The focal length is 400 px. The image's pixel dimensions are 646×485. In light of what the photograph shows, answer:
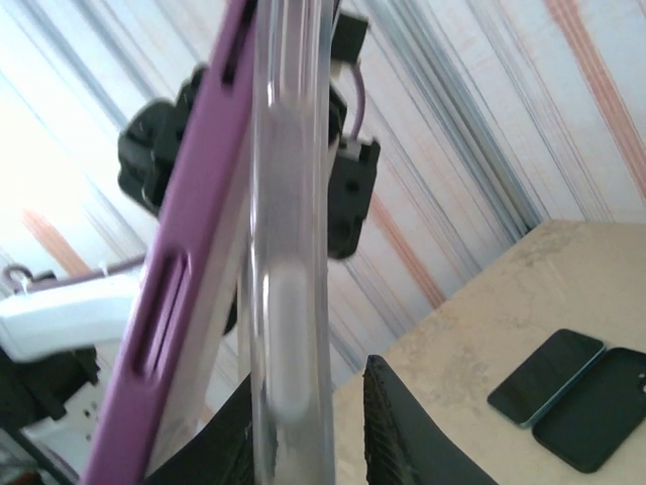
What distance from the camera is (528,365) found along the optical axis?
1.692ft

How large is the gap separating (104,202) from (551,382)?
29.49 inches

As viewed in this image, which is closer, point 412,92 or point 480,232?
point 412,92

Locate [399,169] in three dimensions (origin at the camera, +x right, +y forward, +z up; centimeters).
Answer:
(16.2, 81.8, 14.5)

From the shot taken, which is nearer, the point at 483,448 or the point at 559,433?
the point at 559,433

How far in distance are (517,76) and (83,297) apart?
69.3 cm

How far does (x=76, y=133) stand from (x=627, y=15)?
2.709 ft

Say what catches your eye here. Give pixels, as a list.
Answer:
- case (293,303)

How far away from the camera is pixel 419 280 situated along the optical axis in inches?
33.50

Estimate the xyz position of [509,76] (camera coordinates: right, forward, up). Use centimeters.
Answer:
(31.9, 66.7, 27.7)

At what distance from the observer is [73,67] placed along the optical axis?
683mm

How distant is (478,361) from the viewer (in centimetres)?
59.4

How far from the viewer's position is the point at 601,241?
0.651 meters

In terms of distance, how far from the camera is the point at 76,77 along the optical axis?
0.686 m

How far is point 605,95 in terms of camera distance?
54.5 cm

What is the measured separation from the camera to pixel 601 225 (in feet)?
2.259

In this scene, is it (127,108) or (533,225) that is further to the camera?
(533,225)

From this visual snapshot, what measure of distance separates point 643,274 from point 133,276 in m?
0.629
